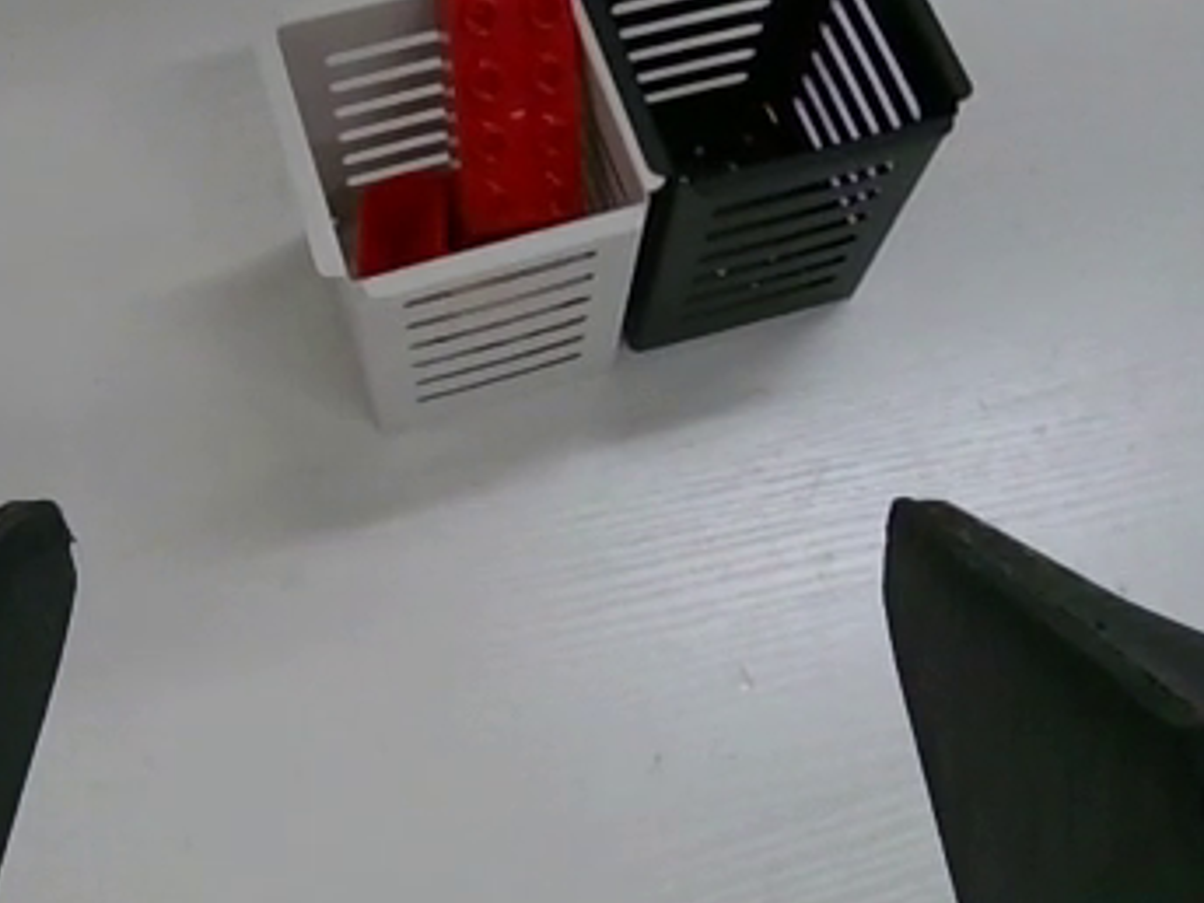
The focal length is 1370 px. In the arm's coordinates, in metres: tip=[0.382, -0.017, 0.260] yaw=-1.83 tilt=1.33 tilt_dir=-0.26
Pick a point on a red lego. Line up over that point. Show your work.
Red lego: at (505, 26)
Spot straight below the gripper: (485, 824)
Offset right in the picture: about 0.005 m
Offset up in the picture: about 0.174 m
Picture right, in the arm's axes = (cos(yaw), sin(yaw)) = (cos(-1.83), sin(-1.83)) = (-0.256, -0.967)
Picture up, in the arm's axes = (-sin(yaw), cos(yaw)) = (0.967, -0.256)
Move = offset right * picture right + offset up * picture up = 0.005 * (-0.256, -0.967) + 0.174 * (0.967, -0.256) = (0.167, -0.049) m
Target = tip + move = (0.382, -0.017) + (0.167, -0.049) = (0.549, -0.066) m
Distance to move = sqrt(0.167^2 + (-0.049)^2) = 0.174 m
Lined up before moving (within 0.02 m)? 0.174 >= 0.02, so no
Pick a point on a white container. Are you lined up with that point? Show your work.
White container: at (516, 316)
Spot straight below the gripper: (485, 824)
Offset right in the picture: about 0.008 m
Offset up in the picture: about 0.120 m
Picture right, in the arm's axes = (cos(yaw), sin(yaw)) = (cos(-1.83), sin(-1.83)) = (-0.256, -0.967)
Picture up, in the arm's axes = (-sin(yaw), cos(yaw)) = (0.967, -0.256)
Move = offset right * picture right + offset up * picture up = 0.008 * (-0.256, -0.967) + 0.120 * (0.967, -0.256) = (0.114, -0.038) m
Target = tip + move = (0.382, -0.017) + (0.114, -0.038) = (0.496, -0.055) m
Distance to move = sqrt(0.114^2 + (-0.038)^2) = 0.120 m
Lined up (within 0.02 m)? 0.120 >= 0.02, so no
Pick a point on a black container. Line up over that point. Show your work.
Black container: at (785, 71)
Spot straight below the gripper: (485, 824)
Offset right in the picture: about 0.095 m
Offset up in the picture: about 0.224 m
Picture right, in the arm's axes = (cos(yaw), sin(yaw)) = (cos(-1.83), sin(-1.83)) = (-0.256, -0.967)
Picture up, in the arm's axes = (-sin(yaw), cos(yaw)) = (0.967, -0.256)
Move = offset right * picture right + offset up * picture up = 0.095 * (-0.256, -0.967) + 0.224 * (0.967, -0.256) = (0.192, -0.149) m
Target = tip + move = (0.382, -0.017) + (0.192, -0.149) = (0.574, -0.166) m
Distance to move = sqrt(0.192^2 + (-0.149)^2) = 0.243 m
Lined up before moving (within 0.02 m)? 0.243 >= 0.02, so no
